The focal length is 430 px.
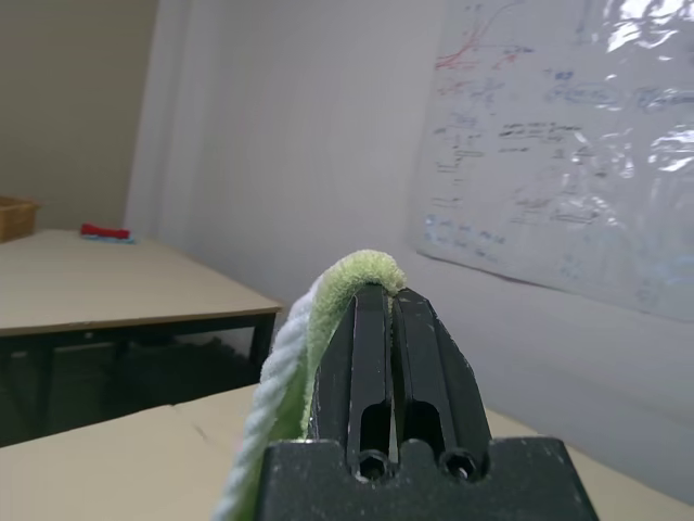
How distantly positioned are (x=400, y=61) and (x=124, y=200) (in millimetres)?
1493

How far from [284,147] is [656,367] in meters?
1.533

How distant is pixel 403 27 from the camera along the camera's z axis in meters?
1.554

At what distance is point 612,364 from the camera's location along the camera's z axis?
45.11 inches

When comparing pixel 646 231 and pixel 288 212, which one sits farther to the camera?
pixel 288 212

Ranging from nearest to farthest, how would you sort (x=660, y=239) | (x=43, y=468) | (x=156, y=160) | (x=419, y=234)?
1. (x=43, y=468)
2. (x=660, y=239)
3. (x=419, y=234)
4. (x=156, y=160)

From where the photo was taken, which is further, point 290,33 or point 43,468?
point 290,33

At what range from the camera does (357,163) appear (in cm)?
165.5

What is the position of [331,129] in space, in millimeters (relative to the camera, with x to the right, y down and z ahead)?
(-47, -545, 1734)

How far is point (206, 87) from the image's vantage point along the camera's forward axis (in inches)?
86.32

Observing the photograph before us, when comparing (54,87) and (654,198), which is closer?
(654,198)

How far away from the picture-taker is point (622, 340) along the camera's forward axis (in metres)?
1.132

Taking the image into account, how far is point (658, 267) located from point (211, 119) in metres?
1.976

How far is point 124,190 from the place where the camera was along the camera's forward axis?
6.958ft

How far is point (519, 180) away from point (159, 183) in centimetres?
175.8

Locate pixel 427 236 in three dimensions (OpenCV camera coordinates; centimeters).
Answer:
(29.3, -9.5, 147.4)

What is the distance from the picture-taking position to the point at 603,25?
1.185 m

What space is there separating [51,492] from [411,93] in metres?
1.481

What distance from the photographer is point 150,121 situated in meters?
2.121

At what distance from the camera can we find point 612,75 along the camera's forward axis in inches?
45.98

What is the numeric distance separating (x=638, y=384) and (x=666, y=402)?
6.7cm

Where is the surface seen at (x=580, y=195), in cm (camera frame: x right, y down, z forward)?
(67.6, -19.3, 120.3)

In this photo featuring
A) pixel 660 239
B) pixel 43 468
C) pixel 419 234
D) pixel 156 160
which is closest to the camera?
pixel 43 468
